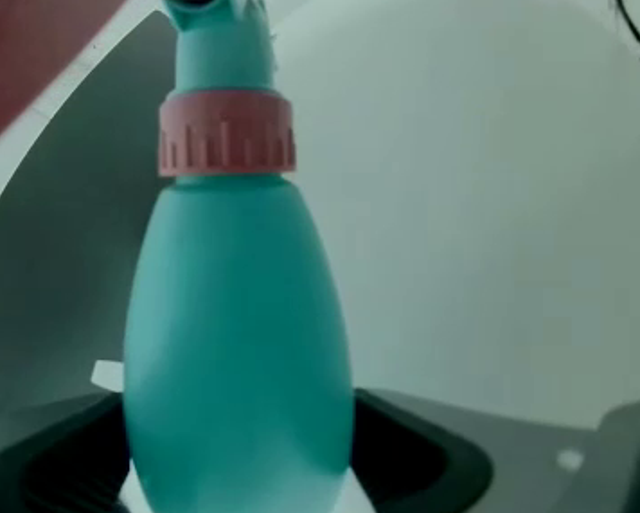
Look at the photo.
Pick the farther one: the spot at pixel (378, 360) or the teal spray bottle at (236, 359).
the spot at pixel (378, 360)
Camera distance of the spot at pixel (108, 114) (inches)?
11.7 in
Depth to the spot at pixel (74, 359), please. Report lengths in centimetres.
22.7 cm
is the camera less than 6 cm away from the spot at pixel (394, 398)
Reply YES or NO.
NO
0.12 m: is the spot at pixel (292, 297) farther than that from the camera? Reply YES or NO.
NO
